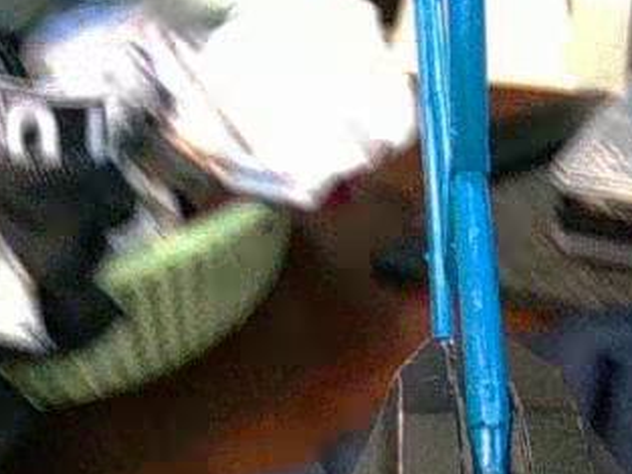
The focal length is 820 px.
> Quick one: depth of the point at 382,281? Tell me briefly.
Approximately 46.8 centimetres.
> How far does the camera sit from the point at 27,327? Answer in a sentence.
That's 29.9 centimetres.
> Are the camera and the point at 79,327 separated by more than 70 centimetres?
no
